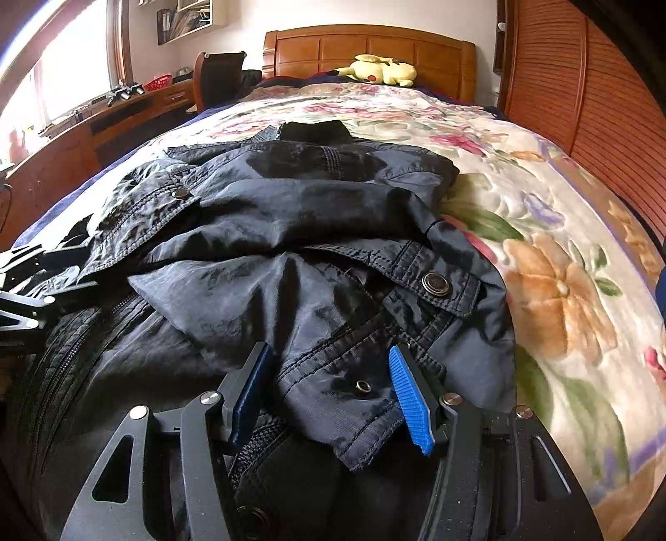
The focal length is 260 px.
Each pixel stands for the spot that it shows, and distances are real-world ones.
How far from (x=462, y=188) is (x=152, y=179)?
0.348m

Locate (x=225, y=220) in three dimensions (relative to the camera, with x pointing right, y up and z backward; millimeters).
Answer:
(-70, 42, -158)

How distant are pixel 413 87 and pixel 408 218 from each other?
149.8 centimetres

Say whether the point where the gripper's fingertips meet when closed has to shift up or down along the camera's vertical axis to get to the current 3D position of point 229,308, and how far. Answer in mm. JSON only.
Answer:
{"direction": "up", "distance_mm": 24}

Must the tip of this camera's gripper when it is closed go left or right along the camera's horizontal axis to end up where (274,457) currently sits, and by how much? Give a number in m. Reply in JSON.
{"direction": "left", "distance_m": 0.025}

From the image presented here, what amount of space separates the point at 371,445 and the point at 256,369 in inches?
2.04

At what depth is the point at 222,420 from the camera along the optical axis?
0.065 metres

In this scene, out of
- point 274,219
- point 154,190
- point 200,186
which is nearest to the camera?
point 274,219

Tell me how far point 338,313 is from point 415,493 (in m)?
0.090

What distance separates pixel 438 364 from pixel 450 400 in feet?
0.164

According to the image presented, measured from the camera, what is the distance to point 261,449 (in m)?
0.089

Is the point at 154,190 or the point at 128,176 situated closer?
the point at 154,190

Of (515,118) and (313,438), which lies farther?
(515,118)

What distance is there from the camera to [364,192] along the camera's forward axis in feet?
0.512

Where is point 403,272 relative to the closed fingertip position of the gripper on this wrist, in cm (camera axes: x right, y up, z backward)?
(3.8, 4.2, -0.6)

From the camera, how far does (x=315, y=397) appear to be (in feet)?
0.310

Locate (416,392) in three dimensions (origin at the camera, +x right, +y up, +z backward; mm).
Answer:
(29, -37, -77)

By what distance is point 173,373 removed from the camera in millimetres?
103

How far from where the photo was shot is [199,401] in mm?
68

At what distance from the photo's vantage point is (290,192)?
0.158 metres

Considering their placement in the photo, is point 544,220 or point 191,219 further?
point 544,220

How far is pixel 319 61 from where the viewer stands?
1.226 metres

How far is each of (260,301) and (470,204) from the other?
25.3 cm

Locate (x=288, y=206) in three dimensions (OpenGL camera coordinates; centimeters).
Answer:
(-2.6, 4.7, -15.2)

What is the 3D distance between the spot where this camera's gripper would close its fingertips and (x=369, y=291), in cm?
3.8

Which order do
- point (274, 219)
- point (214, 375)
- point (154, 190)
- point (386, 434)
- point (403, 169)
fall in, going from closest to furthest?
point (386, 434), point (214, 375), point (274, 219), point (154, 190), point (403, 169)

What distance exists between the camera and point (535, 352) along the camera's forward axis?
126mm
